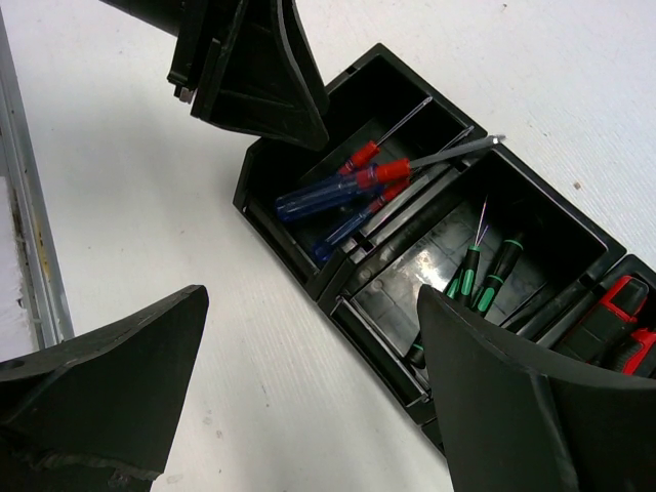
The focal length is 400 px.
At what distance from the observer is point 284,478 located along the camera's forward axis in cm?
32.3

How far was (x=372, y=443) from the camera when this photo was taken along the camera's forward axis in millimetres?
320

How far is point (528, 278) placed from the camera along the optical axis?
0.334m

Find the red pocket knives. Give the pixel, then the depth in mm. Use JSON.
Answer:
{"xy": [615, 301], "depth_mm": 224}

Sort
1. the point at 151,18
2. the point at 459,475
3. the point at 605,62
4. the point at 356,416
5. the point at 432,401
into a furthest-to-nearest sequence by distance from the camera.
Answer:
the point at 605,62
the point at 356,416
the point at 432,401
the point at 151,18
the point at 459,475

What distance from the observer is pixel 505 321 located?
0.327 metres

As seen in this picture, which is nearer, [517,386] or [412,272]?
[517,386]

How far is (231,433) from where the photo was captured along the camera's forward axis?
33.8cm

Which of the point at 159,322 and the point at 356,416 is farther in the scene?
the point at 356,416

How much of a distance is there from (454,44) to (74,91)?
0.434 m

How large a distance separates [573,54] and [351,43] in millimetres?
219

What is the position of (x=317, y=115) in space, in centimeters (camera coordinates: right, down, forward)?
(-0.7, -8.5, 25.0)

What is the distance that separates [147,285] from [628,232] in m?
0.434

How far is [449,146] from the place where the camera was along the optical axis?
29.9 centimetres

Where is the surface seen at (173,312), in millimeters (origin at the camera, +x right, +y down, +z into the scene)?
(-46, 18, 120)

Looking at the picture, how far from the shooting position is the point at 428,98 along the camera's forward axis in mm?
307

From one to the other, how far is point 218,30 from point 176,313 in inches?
6.21

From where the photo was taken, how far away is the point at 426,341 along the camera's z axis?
0.452ft
